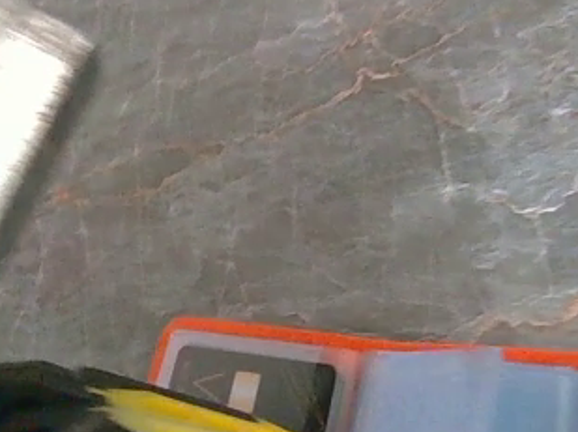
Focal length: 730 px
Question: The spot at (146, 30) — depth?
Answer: The depth is 11.6 inches.

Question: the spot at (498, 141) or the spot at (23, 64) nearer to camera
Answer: That's the spot at (23, 64).

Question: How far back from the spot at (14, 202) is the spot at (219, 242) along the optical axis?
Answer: By about 5.3 inches.

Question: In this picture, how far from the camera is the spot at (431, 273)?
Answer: Somewhere near 8.1 inches.

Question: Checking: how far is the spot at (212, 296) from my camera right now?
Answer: About 9.3 inches.

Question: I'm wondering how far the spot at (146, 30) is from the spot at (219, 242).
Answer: Around 4.0 inches, point to point.

